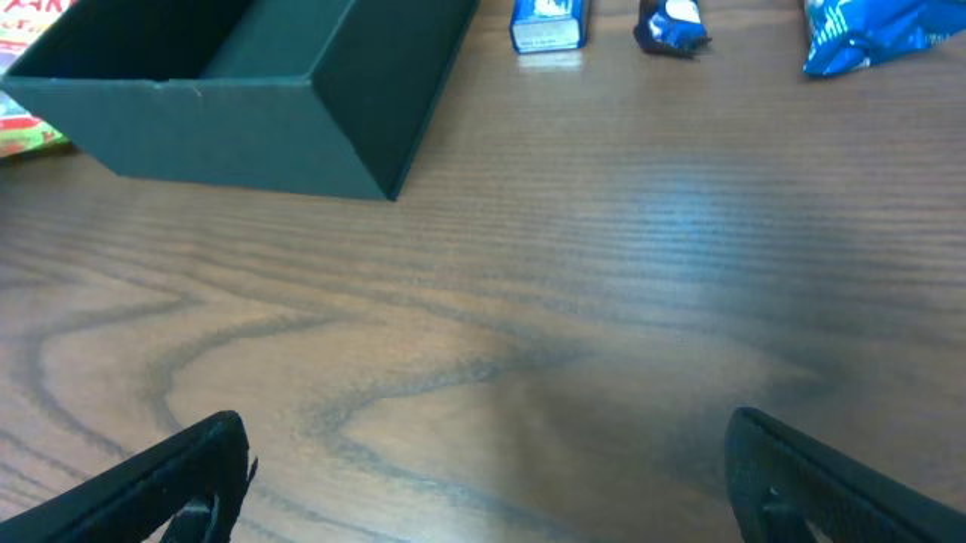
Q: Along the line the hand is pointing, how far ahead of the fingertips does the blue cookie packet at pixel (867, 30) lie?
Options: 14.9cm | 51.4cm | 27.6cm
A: 14.9cm
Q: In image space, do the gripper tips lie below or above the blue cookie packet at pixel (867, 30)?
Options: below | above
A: below
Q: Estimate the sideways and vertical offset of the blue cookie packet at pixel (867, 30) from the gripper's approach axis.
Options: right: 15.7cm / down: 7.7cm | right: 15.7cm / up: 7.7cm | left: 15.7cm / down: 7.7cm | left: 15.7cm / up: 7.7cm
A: right: 15.7cm / up: 7.7cm
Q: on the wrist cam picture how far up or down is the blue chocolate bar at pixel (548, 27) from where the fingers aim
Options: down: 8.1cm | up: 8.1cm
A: up: 8.1cm
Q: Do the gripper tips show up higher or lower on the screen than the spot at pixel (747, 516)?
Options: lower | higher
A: higher
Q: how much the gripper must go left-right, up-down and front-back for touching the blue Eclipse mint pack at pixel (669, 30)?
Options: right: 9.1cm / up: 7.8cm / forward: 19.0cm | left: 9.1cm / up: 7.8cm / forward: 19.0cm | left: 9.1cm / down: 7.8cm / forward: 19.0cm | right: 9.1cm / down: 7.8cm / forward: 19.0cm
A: right: 9.1cm / up: 7.8cm / forward: 19.0cm
